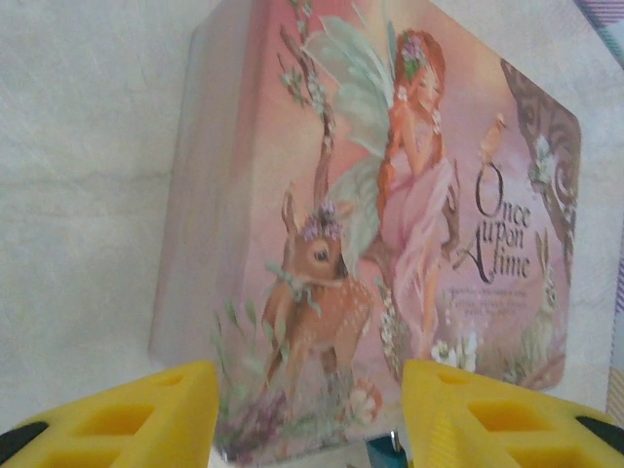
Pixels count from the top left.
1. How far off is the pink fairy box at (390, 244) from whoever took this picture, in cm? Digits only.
14.6
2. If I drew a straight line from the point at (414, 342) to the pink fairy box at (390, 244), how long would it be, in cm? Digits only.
4.4
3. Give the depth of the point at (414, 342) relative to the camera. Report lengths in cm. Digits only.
15.7
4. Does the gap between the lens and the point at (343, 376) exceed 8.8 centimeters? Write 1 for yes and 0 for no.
1
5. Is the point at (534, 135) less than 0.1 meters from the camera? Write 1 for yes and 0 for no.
0
